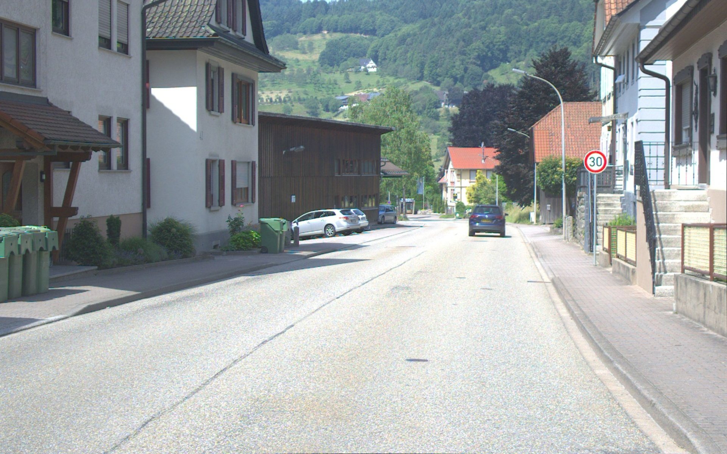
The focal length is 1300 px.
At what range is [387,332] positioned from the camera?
625 inches

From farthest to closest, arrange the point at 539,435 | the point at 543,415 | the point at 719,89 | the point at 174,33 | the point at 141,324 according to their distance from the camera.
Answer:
1. the point at 174,33
2. the point at 719,89
3. the point at 141,324
4. the point at 543,415
5. the point at 539,435

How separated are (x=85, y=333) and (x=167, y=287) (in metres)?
7.29

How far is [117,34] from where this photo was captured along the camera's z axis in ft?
100

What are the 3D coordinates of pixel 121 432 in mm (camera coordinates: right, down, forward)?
(-1600, 1395, 8660)

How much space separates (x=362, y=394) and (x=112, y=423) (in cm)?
233

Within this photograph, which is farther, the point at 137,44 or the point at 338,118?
the point at 338,118

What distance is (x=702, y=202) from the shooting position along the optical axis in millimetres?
22119

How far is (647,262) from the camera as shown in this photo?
2346 centimetres

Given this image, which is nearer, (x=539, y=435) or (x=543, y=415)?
(x=539, y=435)

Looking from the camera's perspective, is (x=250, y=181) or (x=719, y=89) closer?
(x=719, y=89)

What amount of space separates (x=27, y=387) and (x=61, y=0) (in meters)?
17.2

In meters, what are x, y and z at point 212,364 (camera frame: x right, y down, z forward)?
(-1.43, 1.35, 12.45)

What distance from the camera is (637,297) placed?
20.9 meters

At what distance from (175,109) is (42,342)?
25005 mm

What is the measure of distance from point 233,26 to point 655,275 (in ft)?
75.2

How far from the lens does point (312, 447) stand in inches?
324

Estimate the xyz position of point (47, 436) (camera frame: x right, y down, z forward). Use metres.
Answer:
(-2.08, 1.41, 8.63)

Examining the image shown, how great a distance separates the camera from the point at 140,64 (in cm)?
3208

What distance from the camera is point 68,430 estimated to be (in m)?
8.76

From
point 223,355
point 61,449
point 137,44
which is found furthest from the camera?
point 137,44

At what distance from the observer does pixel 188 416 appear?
932 cm

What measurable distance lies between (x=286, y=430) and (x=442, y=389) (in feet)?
7.57
